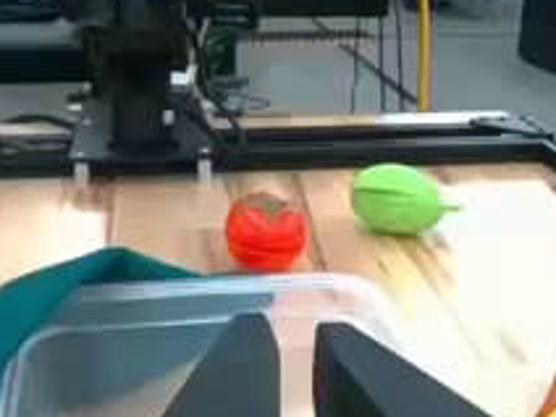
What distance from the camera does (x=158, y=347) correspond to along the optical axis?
0.399 meters

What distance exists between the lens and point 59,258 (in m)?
0.586

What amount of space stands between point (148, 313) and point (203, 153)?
37.7 cm

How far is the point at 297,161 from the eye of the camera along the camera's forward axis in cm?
77.7

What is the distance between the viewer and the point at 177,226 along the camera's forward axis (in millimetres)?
640

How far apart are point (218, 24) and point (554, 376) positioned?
31.3cm

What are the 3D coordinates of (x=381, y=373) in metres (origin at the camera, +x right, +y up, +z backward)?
(0.011, -0.017, -0.090)

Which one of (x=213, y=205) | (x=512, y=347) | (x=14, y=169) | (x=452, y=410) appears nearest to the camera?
(x=452, y=410)

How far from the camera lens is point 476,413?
0.266ft

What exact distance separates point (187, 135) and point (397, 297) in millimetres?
313

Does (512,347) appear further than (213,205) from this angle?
No

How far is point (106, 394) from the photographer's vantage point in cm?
41.4

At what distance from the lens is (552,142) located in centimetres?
80.0

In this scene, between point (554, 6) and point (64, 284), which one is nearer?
point (64, 284)

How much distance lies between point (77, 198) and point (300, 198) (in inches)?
7.19

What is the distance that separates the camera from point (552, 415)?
14.63 inches

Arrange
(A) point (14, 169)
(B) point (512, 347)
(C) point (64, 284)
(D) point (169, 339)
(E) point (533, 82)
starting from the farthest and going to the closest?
1. (E) point (533, 82)
2. (A) point (14, 169)
3. (B) point (512, 347)
4. (D) point (169, 339)
5. (C) point (64, 284)

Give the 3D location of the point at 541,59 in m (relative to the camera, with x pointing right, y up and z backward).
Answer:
(1.325, 0.759, -4.453)

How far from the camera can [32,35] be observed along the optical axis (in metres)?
1.031

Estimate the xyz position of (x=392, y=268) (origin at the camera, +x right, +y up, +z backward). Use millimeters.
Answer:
(74, -40, -576)

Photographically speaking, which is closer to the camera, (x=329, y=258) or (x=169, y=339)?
(x=169, y=339)

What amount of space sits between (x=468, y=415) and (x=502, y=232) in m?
0.575

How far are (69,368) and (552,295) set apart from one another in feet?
1.005
